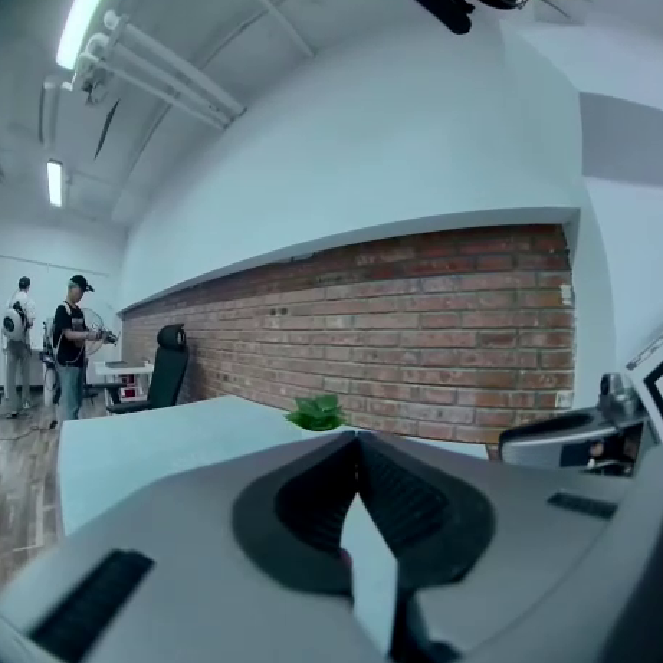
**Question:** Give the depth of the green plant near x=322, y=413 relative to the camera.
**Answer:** about 545 mm

